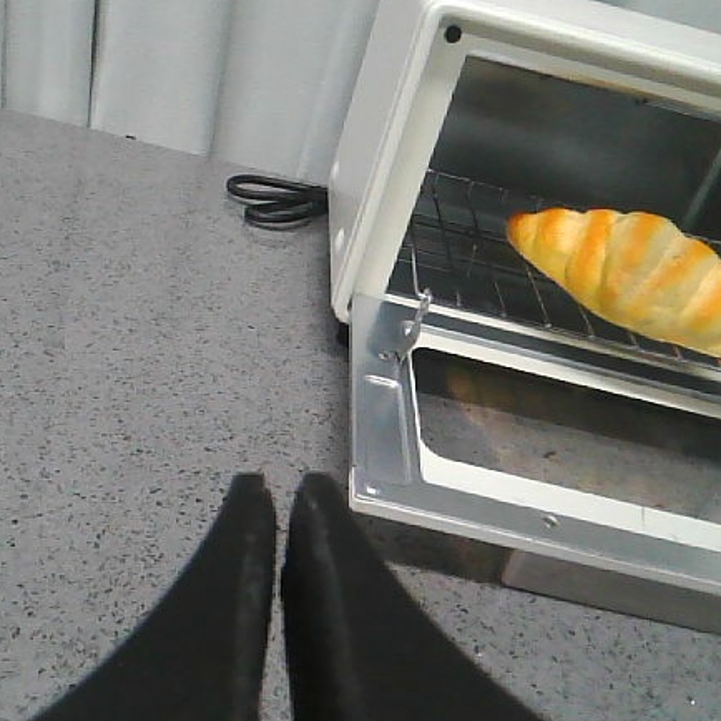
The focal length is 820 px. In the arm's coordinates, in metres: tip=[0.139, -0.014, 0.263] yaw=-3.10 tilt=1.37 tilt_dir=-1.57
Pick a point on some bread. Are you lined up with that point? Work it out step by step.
Bread: pixel (630, 268)
Spot straight below the gripper: below the image
Offset right in the image ≈ 0.195 m
Offset up in the image ≈ 0.272 m
Image right, in the arm's axes = (cos(yaw), sin(yaw)) = (cos(-3.10), sin(-3.10)) = (-0.999, -0.042)
Image up, in the arm's axes = (-sin(yaw), cos(yaw)) = (0.042, -0.999)
Move = offset right × image right + offset up × image up = 0.195 × (-0.999, -0.042) + 0.272 × (0.042, -0.999) = (-0.183, -0.280) m
Goal = tip + move = (0.139, -0.014) + (-0.183, -0.280) = (-0.044, -0.294) m
Length of the move = √((-0.183)² + (-0.280)²) = 0.334 m
Lined up (within 0.02 m)? 0.334 ≥ 0.02, so no
